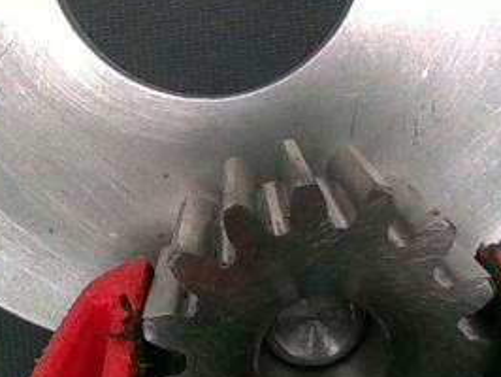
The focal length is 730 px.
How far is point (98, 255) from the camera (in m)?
0.116
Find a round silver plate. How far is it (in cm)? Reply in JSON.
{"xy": [32, 166], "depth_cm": 11.4}
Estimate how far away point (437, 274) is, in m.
0.081
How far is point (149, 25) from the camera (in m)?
0.117
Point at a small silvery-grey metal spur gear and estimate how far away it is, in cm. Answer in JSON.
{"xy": [364, 268], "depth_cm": 7.9}
